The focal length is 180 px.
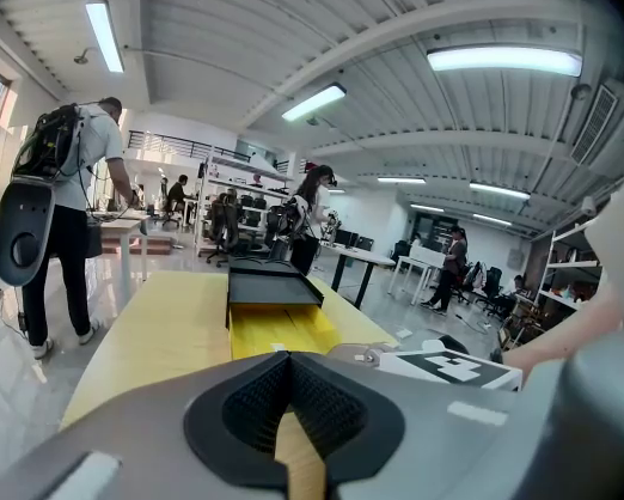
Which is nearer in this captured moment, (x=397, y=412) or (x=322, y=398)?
(x=397, y=412)

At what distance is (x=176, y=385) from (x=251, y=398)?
0.109ft

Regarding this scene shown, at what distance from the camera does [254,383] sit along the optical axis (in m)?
0.06

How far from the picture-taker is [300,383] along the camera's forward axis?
0.08 m

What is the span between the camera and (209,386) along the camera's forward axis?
53mm

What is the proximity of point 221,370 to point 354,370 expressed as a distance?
6.6 cm

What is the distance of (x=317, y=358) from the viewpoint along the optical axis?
3.54 inches

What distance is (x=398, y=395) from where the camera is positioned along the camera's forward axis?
0.06 m

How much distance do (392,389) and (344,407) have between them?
21 millimetres

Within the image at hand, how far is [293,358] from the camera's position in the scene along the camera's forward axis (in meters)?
0.09

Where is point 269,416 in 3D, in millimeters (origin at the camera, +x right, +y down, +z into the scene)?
(-20, 89, 71)

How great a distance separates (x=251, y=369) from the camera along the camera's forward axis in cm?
7.3

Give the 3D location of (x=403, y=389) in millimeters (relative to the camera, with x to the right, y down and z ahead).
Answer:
(40, 55, 59)

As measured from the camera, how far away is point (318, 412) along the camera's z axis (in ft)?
0.23

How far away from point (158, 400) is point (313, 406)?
0.07 m
